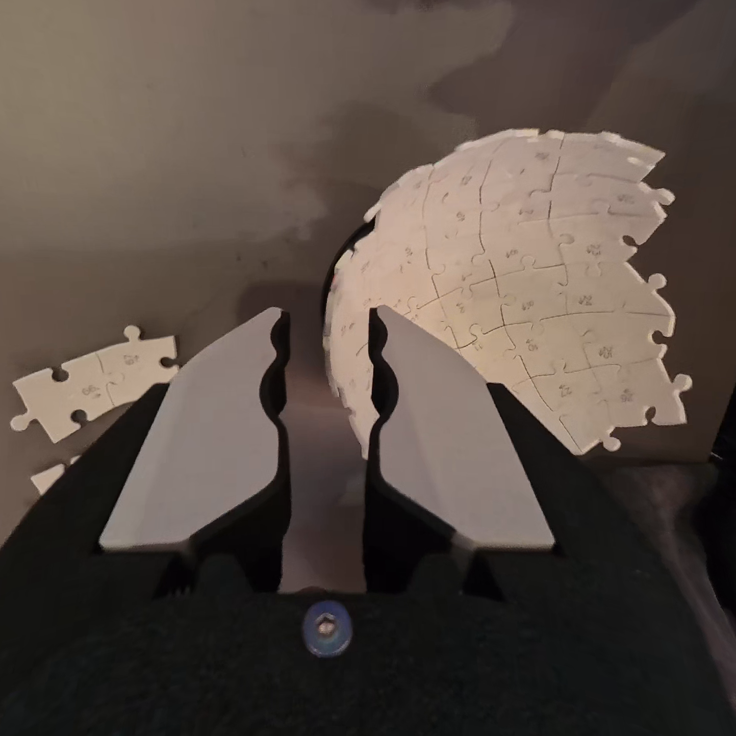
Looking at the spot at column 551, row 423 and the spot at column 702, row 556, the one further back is the spot at column 702, row 556.
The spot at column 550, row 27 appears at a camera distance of 0.189 m.
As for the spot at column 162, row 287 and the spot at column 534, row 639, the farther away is the spot at column 162, row 287.
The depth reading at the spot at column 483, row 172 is 0.139 m.
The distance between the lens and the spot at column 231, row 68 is 0.141 m.
